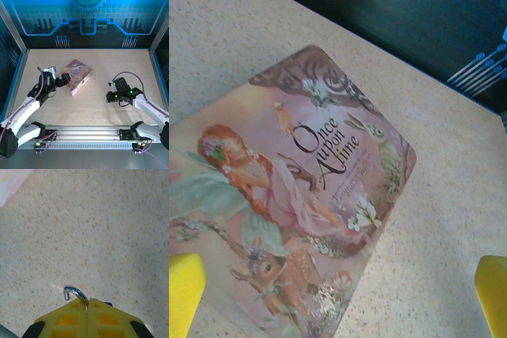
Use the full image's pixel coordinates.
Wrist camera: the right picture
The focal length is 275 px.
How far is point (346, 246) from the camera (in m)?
0.223
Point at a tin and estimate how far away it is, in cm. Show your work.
Position in the image: (286, 190)
Endpoints: (200, 110), (362, 274)
Apparent size = sqrt((362 - 200)**2 + (274 - 110)**2) = 231 px
Actual size ~ 17.7 cm
Depth = focal length * actual size / apparent size = 275 * 17.7 / 231 = 21.1 cm
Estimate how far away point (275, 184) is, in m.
0.208
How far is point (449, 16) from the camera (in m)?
0.523
